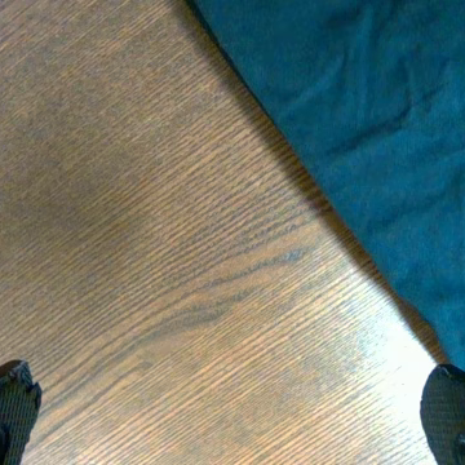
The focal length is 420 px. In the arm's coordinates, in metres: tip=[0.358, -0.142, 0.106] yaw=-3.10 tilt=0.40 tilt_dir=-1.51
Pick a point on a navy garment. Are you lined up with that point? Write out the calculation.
Navy garment: pixel (455, 109)
Going straight down, the gripper lands at: (230, 293)
Gap right in the picture ≈ 0.100 m
Gap up in the picture ≈ 0.088 m
Picture right, in the arm's axes = (cos(yaw), sin(yaw)) = (cos(-3.10), sin(-3.10)) = (-0.999, -0.042)
Picture up, in the arm's axes = (-sin(yaw), cos(yaw)) = (0.042, -0.999)
Move = gap right * picture right + gap up * picture up = 0.100 * (-0.999, -0.042) + 0.088 * (0.042, -0.999) = (-0.096, -0.092) m
Target = tip + move = (0.358, -0.142) + (-0.096, -0.092) = (0.262, -0.234) m
Distance to move = sqrt((-0.096)^2 + (-0.092)^2) = 0.133 m
Lined up (within 0.02 m)? 0.133 >= 0.02, so no
